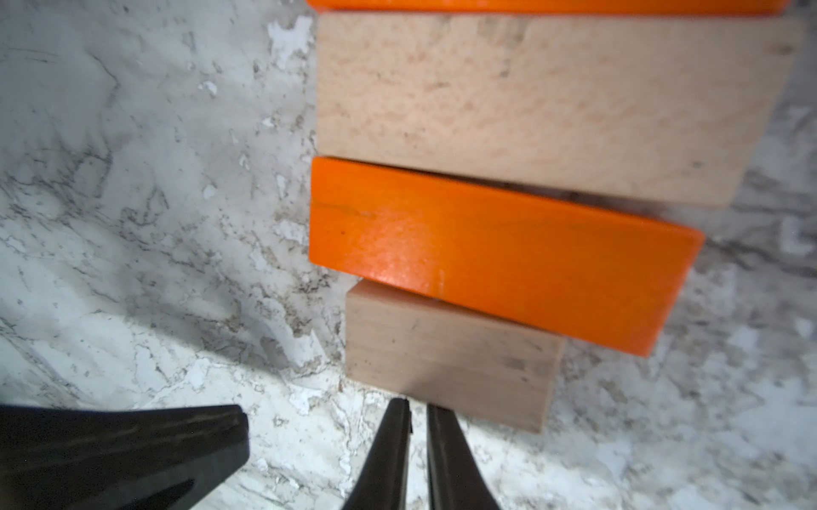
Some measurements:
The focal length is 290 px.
[request] Measure the orange bar for me, longest side. In inches, please. A rough figure will do. Leave out the unit.
[reply] 3
[request] What's the distance from my viewpoint to the orange bar? In inches, please. A rough figure will do. Leave out the unit.
[reply] 3
[request] Could you tell me the width of the orange bar? In inches, please. A rough figure will do. Leave out the unit.
[reply] 1
